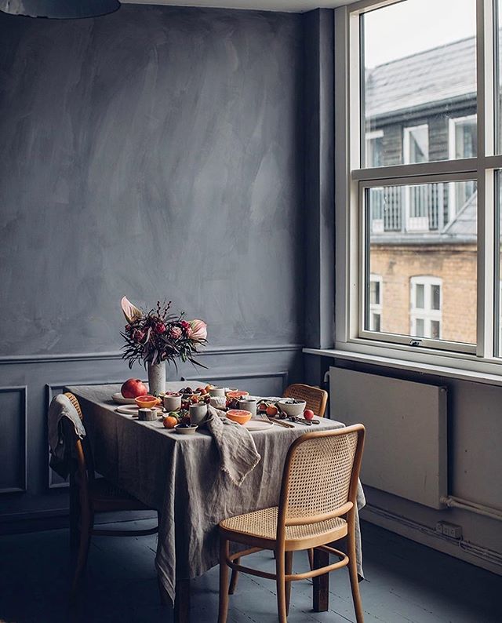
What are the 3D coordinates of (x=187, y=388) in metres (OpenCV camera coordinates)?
(-0.32, 0.39, 4.15)

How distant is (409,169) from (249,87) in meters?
1.18

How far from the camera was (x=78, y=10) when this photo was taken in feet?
9.64

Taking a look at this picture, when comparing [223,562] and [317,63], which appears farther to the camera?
[317,63]

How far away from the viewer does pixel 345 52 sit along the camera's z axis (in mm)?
5086

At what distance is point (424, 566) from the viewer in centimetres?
414

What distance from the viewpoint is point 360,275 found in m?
5.15

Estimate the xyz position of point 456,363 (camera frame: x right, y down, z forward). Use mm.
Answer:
(1086, 276, 4363)

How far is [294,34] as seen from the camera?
5.23m

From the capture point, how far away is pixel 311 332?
17.3 feet

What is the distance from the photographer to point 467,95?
434 centimetres

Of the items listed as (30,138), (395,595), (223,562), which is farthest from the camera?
(30,138)

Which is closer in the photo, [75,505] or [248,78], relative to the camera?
[75,505]

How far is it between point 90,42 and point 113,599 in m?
3.06

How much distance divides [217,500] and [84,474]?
0.74 metres

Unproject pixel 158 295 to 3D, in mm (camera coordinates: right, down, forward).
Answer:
(-558, -97, 4988)

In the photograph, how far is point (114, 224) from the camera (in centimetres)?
487

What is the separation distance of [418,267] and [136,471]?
2.06 meters

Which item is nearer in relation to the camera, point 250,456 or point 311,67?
point 250,456

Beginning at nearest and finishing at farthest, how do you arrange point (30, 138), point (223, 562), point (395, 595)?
point (223, 562) → point (395, 595) → point (30, 138)

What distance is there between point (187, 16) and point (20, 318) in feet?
6.78

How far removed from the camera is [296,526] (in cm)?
327

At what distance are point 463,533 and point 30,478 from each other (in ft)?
7.91
